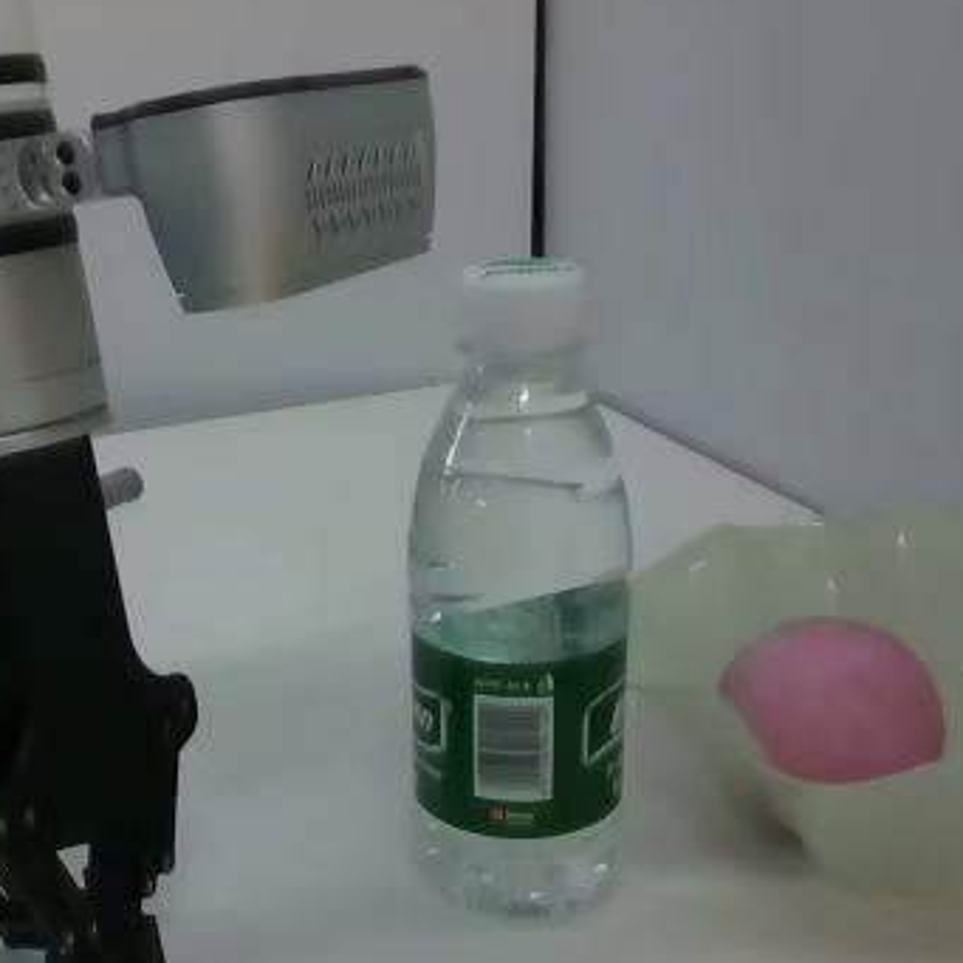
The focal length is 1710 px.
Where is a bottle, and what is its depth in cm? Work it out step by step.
Position in the image: (523, 537)
Opposite edges: (521, 264), (521, 916)
Size in the image = 916 − 264 = 652 px
Physical size ≈ 18.3 cm
Depth = focal length × physical size / size in the image = 1710 × 18.3 / 652 = 48.0 cm
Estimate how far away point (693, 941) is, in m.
0.476
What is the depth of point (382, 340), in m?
0.974
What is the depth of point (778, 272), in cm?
76.6
